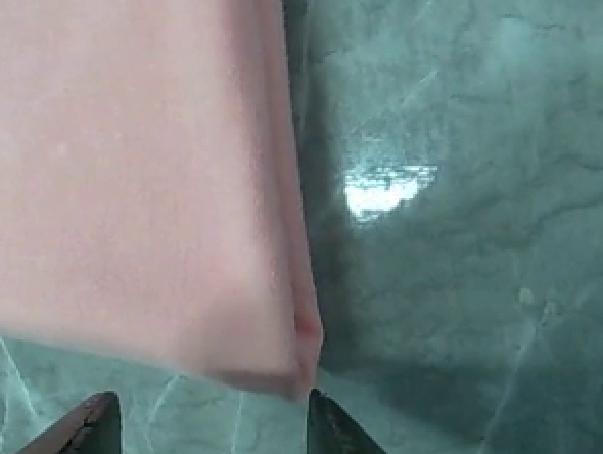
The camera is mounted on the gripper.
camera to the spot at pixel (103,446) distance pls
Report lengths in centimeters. 12.7 centimeters
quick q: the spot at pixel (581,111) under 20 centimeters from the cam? Yes
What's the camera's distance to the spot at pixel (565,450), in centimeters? 13.9 centimeters
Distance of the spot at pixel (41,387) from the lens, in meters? 0.212 meters
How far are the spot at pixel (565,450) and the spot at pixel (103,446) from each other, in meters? 0.079 meters
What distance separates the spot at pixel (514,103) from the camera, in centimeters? 12.7 centimeters
